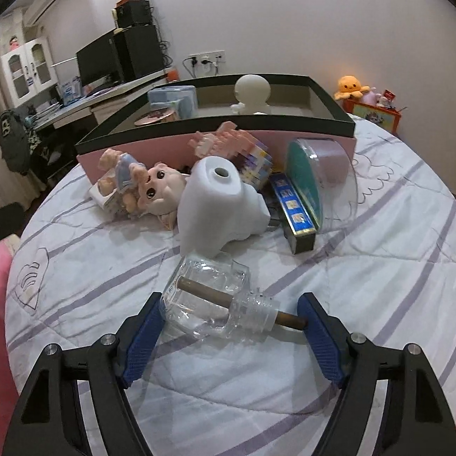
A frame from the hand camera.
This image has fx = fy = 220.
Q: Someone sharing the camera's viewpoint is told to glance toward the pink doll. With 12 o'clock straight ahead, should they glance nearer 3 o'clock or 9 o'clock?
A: 9 o'clock
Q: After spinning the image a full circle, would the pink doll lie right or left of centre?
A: left
